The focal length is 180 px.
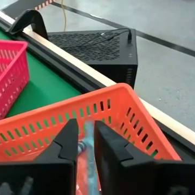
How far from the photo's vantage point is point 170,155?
12.6 cm

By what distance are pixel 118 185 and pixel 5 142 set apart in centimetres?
13.2

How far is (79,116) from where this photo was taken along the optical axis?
0.570 ft

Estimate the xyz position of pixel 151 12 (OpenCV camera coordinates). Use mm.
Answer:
(567, -911, 2006)

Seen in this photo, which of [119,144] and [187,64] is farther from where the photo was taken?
[187,64]

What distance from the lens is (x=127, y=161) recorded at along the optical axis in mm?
63

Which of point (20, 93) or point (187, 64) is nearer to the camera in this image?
point (20, 93)

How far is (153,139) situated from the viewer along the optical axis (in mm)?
142

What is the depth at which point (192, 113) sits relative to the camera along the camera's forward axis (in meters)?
1.147

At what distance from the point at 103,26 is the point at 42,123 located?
1.856 metres

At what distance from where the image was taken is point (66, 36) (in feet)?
2.628

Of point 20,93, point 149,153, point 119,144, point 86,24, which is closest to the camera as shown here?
point 119,144

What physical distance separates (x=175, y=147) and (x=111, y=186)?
0.128m

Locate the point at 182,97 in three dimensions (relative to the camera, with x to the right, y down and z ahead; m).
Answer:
(0.536, 0.002, 1.232)

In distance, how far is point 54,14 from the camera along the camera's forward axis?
2149 millimetres

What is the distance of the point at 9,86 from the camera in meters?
0.201

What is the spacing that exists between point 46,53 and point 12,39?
0.102 meters
